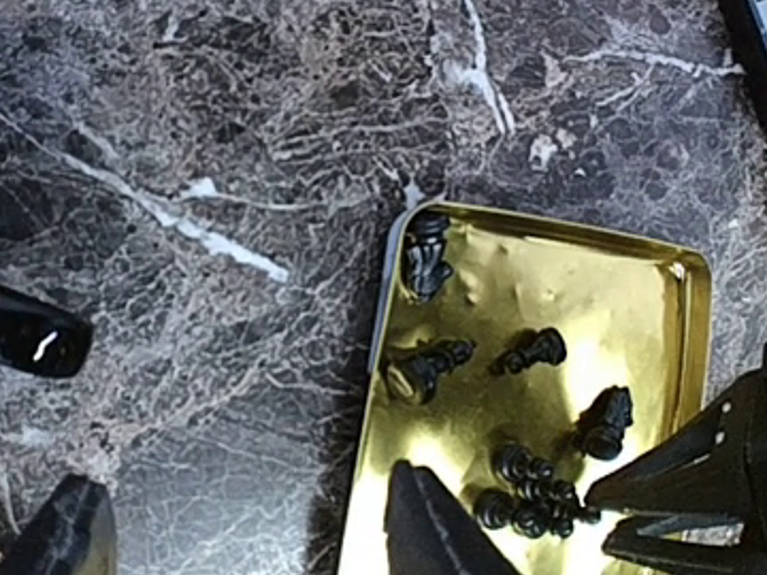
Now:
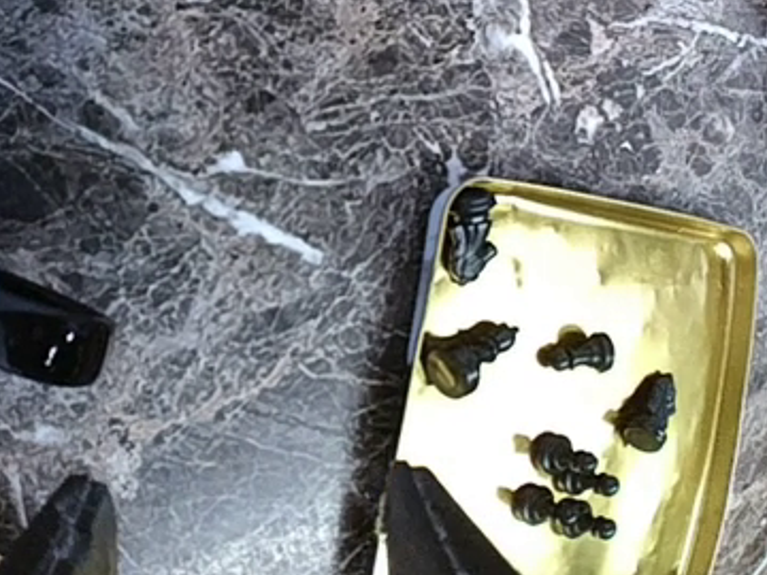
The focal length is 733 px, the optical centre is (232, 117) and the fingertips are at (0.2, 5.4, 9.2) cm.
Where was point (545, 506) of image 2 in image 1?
[504, 510]
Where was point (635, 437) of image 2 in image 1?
[593, 447]
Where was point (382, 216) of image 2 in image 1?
[343, 237]
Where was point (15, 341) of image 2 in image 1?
[6, 340]
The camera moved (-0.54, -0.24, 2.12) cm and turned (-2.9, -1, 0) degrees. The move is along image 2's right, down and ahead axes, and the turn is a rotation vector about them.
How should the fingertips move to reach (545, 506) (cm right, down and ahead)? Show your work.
In image 1: (504, 510)
Lens distortion: large, but it has little effect on this depth
With the camera's turn undone = (504, 510) rotated by (2.9, 1, 0) degrees = (512, 466)
Shift in y = 466 - 506 = -40 px
Pixels from centre = 466 - 117 = 349 px
Depth = (focal length * move down - pixels from centre * move ahead) / shift = (733 * (-0.24) - 349 * 2.12) / (-40) = (-175.92 - 739.88) / (-40) = -915.8 / (-40) = 22.9 cm
Right of the camera ≈ 11.6 cm
Down from the camera ≈ 14.5 cm
From the fingertips = (right, down, depth) - fingertips = (11.6, 14.5, 22.9) - (0.2, 5.4, 9.2) = (11.4, 9.1, 13.7) cm
Would closing now pinch that exact spot? no
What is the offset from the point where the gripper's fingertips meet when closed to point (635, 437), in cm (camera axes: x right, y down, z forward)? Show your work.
In image 1: (593, 447)
Lens distortion: too large to triangulate
Estimated depth ≈ 23.8 cm
Right of the camera ≈ 15.8 cm
Down from the camera ≈ 12.5 cm
From the fingertips = (right, down, depth) - fingertips = (15.8, 12.5, 23.8) - (0.2, 5.4, 9.2) = (15.6, 7.1, 14.6) cm
Would closing now pinch that exact spot? no
